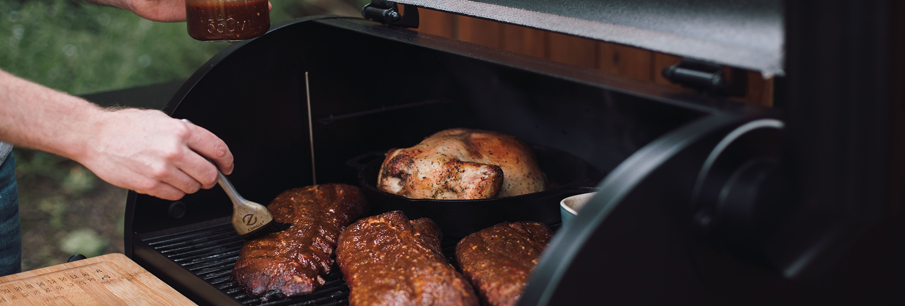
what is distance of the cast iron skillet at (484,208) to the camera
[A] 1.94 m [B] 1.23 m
B
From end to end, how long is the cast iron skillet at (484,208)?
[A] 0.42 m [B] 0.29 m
B
